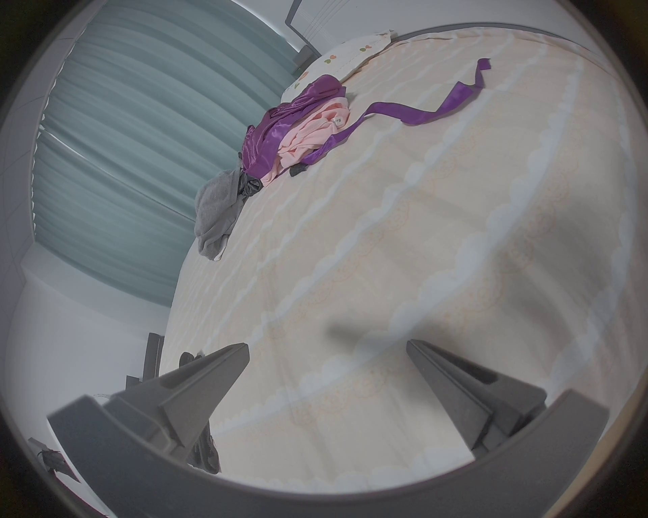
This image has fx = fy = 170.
[INFO] lens-to-pixel (211, 254) distance: 392 millimeters
[INFO] camera range to pixel (357, 409): 85 millimeters
[INFO] depth at pixel (409, 163): 132 millimeters
[INFO] lens-to-pixel (443, 319) distance: 78 millimeters
[INFO] spatial distance pixel (357, 409) to pixel (460, 216): 135 millimeters
[INFO] distance from camera to pixel (417, 201): 115 millimeters
[INFO] lens-to-pixel (445, 375) distance: 53 millimeters
